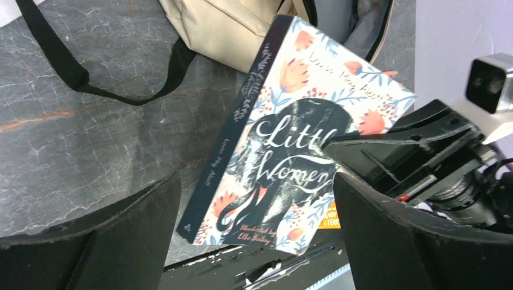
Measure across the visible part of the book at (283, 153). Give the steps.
Actual size ~ 19.2 cm
Edge pixels: (224, 243), (350, 51)
Size in the image = sqrt((350 - 224)**2 + (243 - 51)**2) = 230 px
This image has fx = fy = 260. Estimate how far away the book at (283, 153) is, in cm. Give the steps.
Distance = focal length * actual size / size in the image = 260 * 19.2 / 230 = 21.7 cm
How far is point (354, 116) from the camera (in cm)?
22.8
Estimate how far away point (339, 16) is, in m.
0.486
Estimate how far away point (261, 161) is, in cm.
21.9
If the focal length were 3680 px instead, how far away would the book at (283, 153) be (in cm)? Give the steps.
Distance = focal length * actual size / size in the image = 3680 * 19.2 / 230 = 307.2 cm
